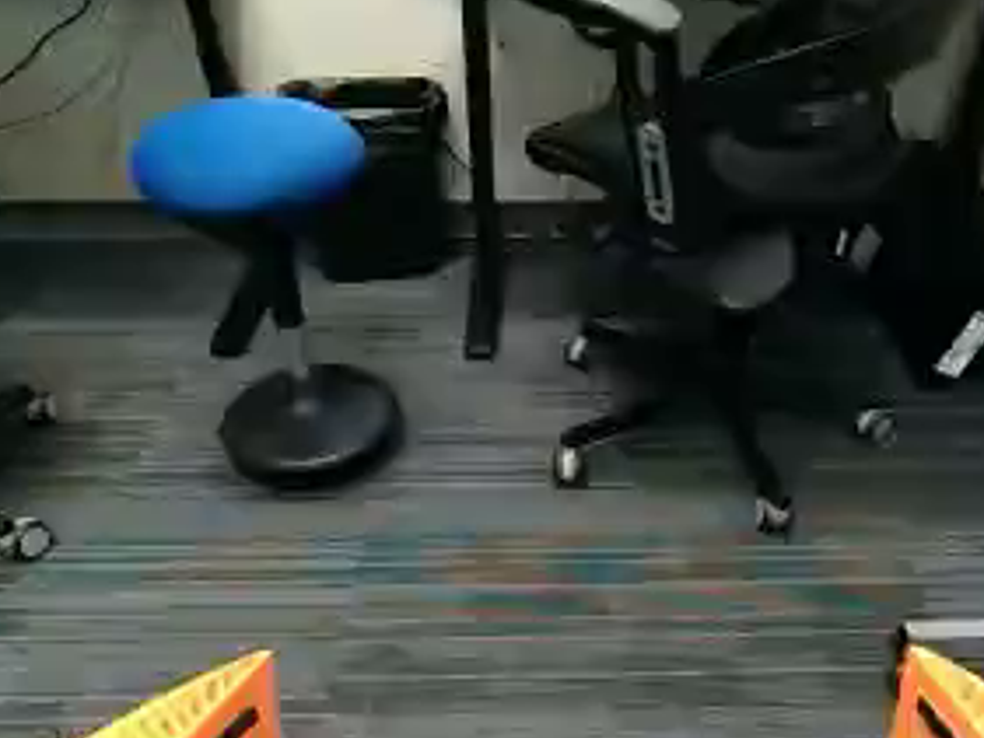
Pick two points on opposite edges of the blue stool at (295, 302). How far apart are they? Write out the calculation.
True size ≈ 60.1 cm
Endpoints: (227, 98), (353, 472)
Apparent size = √((353 − 227)² + (472 − 98)²) = 395 px
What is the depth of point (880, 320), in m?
1.948
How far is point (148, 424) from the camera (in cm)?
161.3
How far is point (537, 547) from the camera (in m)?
1.380
